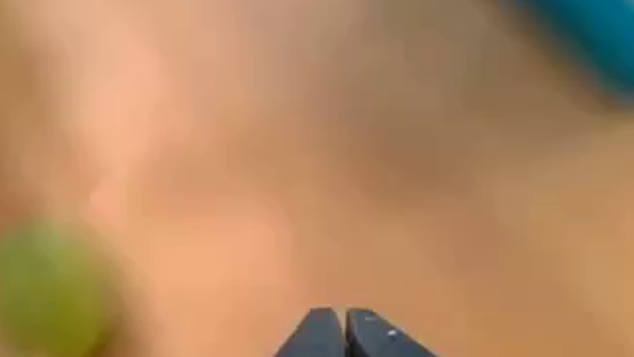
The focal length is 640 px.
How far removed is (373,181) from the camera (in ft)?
0.809

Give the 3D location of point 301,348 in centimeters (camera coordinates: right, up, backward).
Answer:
(-0.2, -2.3, -8.4)

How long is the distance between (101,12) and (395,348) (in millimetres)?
278

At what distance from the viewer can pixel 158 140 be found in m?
0.276

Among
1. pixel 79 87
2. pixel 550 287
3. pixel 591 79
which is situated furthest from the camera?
pixel 79 87

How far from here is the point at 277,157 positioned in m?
0.260

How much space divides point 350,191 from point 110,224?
3.98 inches

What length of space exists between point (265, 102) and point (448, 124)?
7.6 centimetres

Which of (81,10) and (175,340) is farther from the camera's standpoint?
(81,10)

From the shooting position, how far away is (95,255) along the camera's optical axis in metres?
0.257

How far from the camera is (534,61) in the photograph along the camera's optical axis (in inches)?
10.02

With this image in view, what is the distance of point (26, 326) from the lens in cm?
21.6

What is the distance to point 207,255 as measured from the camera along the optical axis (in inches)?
9.72

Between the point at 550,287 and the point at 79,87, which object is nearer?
the point at 550,287

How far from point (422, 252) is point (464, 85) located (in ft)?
0.233

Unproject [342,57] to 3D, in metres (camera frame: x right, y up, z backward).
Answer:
(0.010, 0.050, -0.274)

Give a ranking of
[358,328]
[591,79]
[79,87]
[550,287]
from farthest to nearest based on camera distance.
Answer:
[79,87], [591,79], [550,287], [358,328]

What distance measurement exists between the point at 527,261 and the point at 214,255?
11.5cm

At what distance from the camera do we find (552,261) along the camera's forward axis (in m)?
0.220

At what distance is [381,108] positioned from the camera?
26.0cm

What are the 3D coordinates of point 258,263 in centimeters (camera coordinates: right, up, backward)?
(-2.3, -3.3, -24.1)

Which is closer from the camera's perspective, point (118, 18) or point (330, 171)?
point (330, 171)

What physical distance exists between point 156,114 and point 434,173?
12.5 cm
